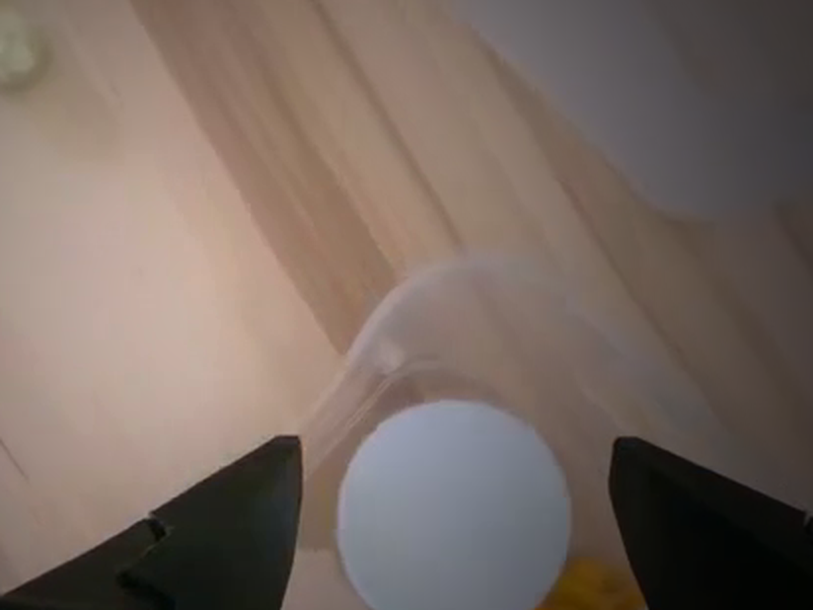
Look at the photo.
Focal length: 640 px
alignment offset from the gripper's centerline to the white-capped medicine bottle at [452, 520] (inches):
left by 0.1, down by 0.6
